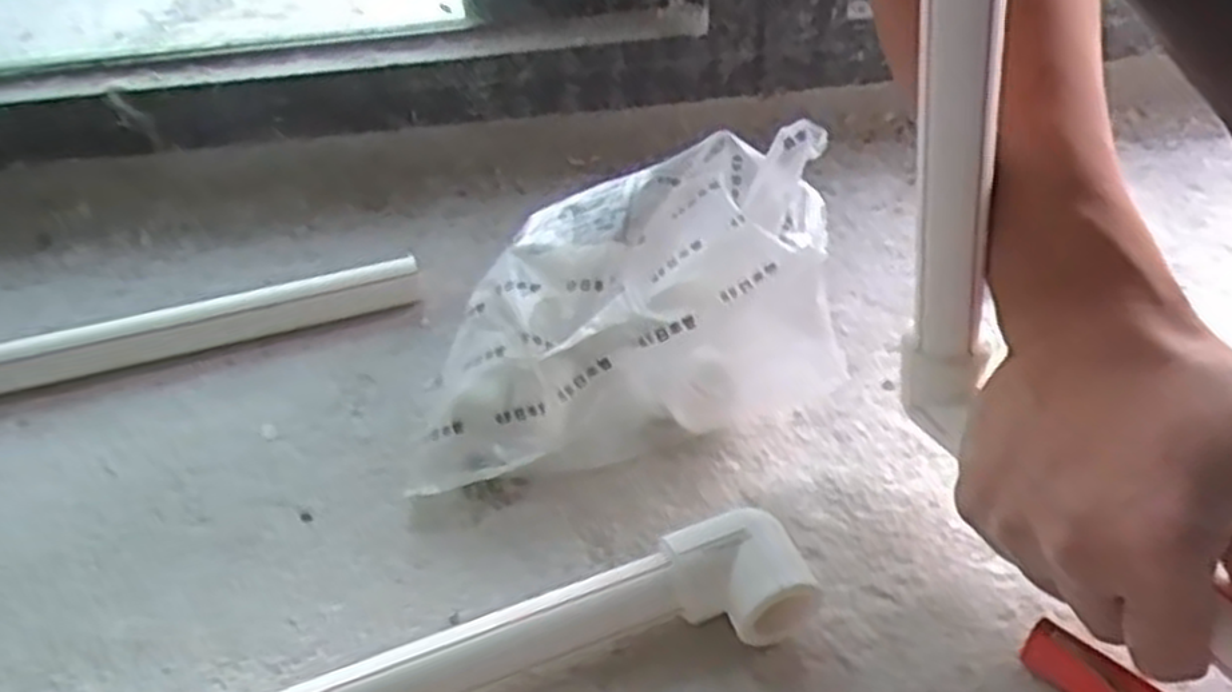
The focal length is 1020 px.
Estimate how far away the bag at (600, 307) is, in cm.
46.8
